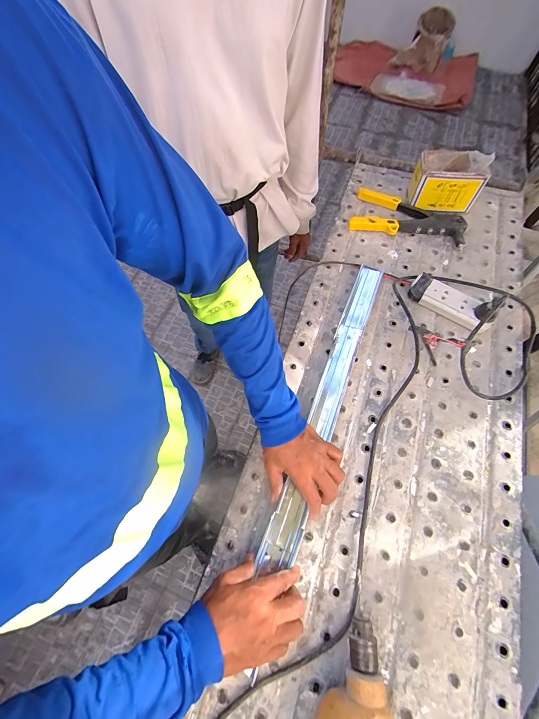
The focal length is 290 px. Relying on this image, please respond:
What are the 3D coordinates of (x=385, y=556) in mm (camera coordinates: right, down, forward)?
(163, 278, 410)

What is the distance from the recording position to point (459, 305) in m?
0.551

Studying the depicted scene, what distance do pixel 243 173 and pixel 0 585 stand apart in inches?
26.52

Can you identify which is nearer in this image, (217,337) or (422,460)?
(217,337)

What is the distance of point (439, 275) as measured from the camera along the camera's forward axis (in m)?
0.613

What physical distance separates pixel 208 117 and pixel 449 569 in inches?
31.62

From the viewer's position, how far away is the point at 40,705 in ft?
0.772

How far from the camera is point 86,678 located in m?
0.258

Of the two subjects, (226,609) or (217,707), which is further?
(217,707)

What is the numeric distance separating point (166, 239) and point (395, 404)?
0.432 meters

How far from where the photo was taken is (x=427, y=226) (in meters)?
0.643

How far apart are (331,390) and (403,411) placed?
12.8 centimetres

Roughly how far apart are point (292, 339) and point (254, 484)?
265mm

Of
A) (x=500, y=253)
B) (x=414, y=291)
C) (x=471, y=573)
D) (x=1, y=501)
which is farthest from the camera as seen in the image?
(x=500, y=253)

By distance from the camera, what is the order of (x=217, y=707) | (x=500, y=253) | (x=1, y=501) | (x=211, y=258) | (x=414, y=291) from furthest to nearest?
(x=500, y=253) → (x=414, y=291) → (x=217, y=707) → (x=211, y=258) → (x=1, y=501)

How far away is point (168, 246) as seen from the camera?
0.849ft

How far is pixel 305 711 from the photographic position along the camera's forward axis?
0.343 m

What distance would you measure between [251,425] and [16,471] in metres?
1.231

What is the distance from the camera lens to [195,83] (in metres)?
0.468

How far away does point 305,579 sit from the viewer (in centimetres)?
40.2

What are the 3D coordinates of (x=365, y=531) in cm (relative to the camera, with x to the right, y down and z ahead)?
(14.0, 25.1, 42.4)

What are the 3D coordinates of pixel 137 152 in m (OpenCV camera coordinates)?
(-0.092, -0.144, 0.202)
